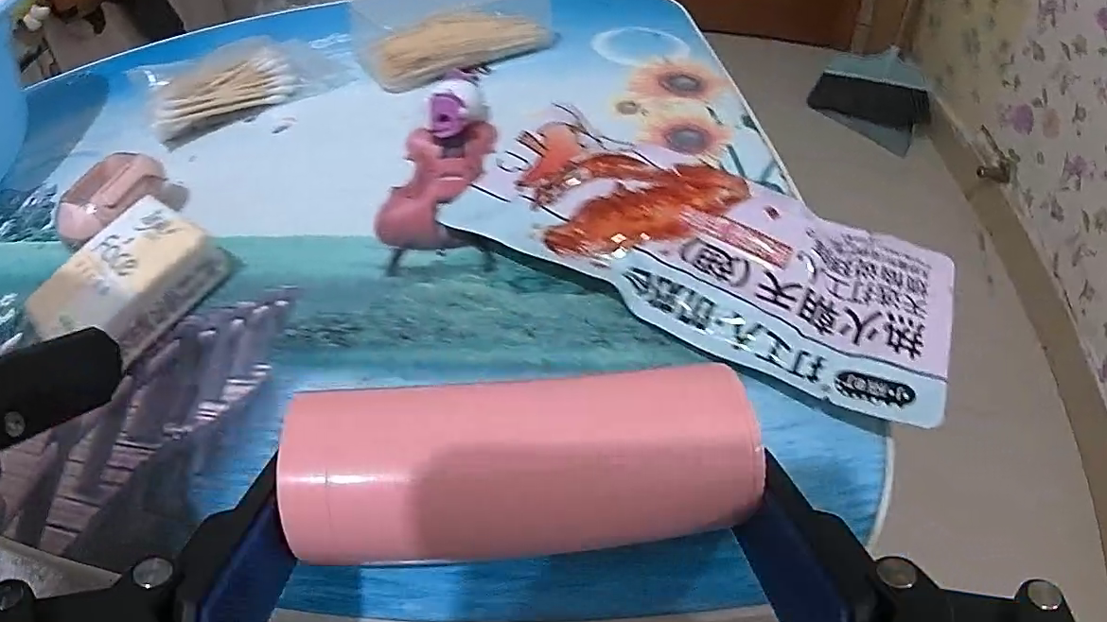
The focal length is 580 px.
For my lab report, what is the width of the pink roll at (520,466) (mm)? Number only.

32

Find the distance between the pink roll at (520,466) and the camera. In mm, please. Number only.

94

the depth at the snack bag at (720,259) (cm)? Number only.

16.0

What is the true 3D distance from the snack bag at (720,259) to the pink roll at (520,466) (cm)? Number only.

9.6

